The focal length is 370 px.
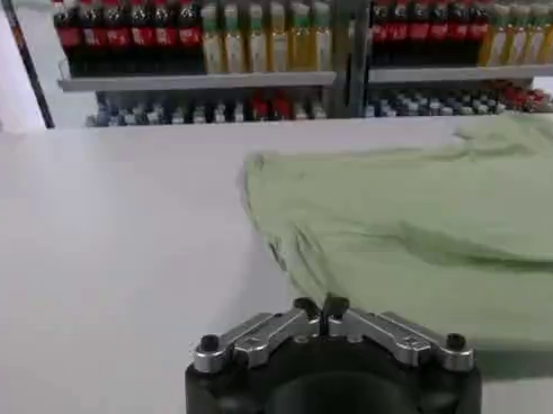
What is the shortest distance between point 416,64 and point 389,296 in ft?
3.993

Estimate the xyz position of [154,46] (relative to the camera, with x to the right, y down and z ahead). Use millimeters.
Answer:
(-382, -506, 1199)

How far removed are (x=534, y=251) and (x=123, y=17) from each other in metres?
1.249

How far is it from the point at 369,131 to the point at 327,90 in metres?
0.969

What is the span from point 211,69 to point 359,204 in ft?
3.292

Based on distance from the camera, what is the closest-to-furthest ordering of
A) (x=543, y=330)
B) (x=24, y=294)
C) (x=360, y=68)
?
(x=543, y=330)
(x=24, y=294)
(x=360, y=68)

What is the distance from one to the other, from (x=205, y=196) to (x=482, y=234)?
0.946 ft

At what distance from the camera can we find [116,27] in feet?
3.816

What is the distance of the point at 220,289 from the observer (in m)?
0.296

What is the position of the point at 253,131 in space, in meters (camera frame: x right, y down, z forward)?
(-0.034, -0.116, 0.576)

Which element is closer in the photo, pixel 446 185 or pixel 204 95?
pixel 446 185

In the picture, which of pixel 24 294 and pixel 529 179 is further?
pixel 529 179

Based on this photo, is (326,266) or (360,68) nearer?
(326,266)

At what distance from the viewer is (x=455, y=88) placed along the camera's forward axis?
155.0 cm

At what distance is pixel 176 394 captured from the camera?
0.736ft

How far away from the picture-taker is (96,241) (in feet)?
1.162

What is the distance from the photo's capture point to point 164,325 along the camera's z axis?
0.268 meters

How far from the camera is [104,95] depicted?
4.987ft

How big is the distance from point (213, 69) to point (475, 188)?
3.369 ft

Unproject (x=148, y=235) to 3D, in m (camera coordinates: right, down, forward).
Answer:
(-0.121, 0.027, 0.359)

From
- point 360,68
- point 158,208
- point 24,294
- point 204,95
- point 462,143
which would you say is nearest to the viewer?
point 24,294

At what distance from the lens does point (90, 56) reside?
120.6 cm

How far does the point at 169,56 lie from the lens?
4.027 ft
